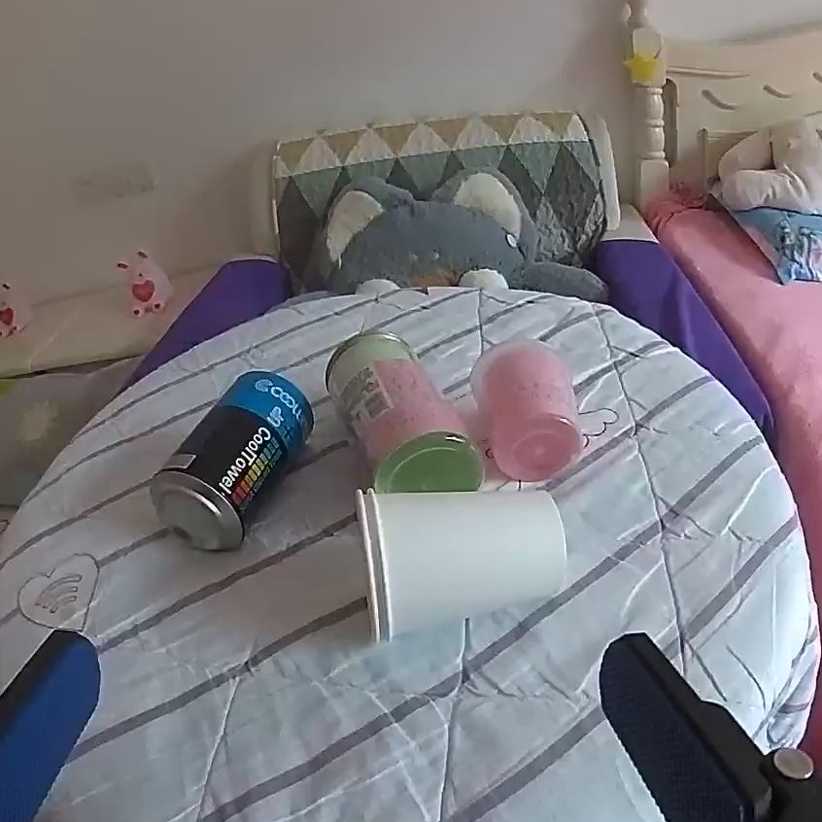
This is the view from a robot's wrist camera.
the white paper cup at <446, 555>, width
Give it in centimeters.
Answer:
5.6 centimeters
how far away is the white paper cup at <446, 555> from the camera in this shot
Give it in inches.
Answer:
10.1 inches
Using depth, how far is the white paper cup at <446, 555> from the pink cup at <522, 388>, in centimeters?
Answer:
13.5 centimeters
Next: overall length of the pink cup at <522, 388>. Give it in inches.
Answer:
3.4 inches
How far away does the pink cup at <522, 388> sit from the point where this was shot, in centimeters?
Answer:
34.2 centimeters
